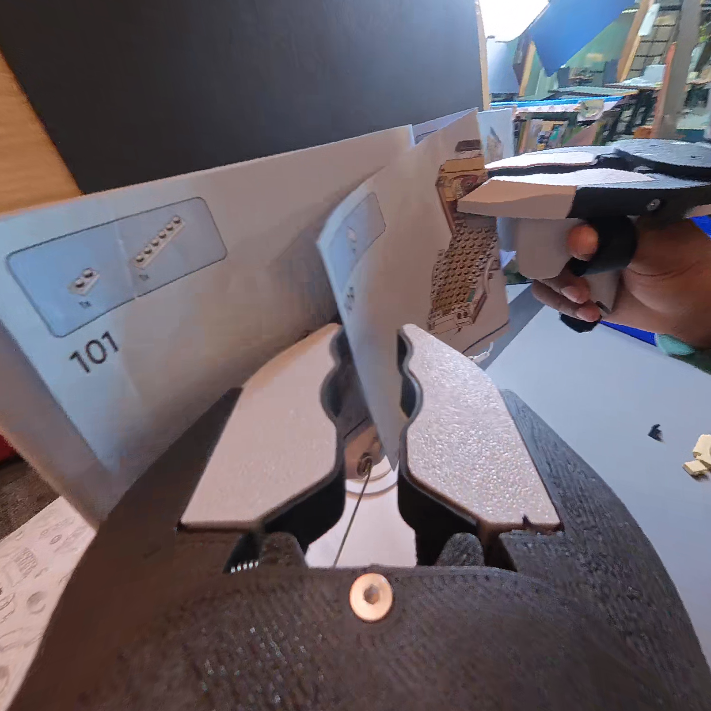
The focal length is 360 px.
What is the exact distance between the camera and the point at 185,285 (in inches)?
4.13

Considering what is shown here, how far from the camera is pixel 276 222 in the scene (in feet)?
0.40

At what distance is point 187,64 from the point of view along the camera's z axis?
104 mm

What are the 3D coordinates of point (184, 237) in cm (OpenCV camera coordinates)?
(-4.8, -3.3, 10.2)

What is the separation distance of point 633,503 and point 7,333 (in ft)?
1.40

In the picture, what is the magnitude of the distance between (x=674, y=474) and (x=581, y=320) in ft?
0.73

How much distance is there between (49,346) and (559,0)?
2.270 feet

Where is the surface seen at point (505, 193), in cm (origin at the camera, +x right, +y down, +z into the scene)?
(7.6, -8.2, 17.5)

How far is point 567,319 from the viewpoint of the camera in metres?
0.25

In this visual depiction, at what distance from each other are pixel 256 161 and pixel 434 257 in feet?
0.34

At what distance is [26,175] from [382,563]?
30.0 cm

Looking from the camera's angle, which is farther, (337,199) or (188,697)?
(337,199)

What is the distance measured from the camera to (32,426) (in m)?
0.09

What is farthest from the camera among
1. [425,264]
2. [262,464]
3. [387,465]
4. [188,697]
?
[387,465]

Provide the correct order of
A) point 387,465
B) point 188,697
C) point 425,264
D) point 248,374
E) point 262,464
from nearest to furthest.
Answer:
point 188,697 < point 262,464 < point 248,374 < point 425,264 < point 387,465

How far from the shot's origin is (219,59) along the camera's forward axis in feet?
0.36

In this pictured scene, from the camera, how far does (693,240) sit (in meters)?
0.19

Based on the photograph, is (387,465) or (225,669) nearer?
(225,669)

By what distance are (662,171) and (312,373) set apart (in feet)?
0.68

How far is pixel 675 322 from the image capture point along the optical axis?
0.22 meters

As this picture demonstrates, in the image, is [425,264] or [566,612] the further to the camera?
[425,264]

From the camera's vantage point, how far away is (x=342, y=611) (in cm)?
4.9

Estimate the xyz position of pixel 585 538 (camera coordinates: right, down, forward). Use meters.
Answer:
(0.040, 0.031, 0.060)
